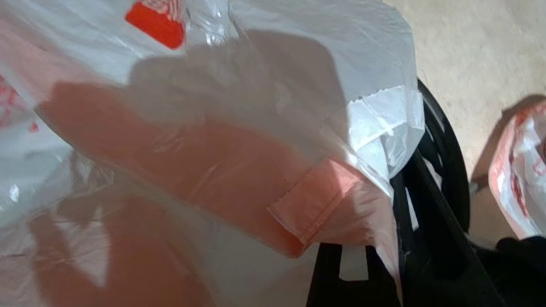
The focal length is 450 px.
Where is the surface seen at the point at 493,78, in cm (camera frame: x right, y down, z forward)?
(29.4, -10.1, 56.0)

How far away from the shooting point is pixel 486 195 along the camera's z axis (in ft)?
1.825

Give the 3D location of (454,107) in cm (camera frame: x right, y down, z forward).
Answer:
(23.6, -6.1, 55.6)

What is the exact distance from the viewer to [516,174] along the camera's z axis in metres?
0.529

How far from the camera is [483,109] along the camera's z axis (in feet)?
1.834

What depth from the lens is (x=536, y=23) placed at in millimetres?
566

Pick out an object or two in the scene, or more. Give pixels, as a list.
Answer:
- thin see-through white new bag [186,120]

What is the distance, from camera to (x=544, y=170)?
498mm

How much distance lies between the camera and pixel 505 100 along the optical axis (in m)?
0.562

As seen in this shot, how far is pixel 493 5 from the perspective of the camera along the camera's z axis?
0.559 metres

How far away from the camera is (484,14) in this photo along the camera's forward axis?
558 millimetres
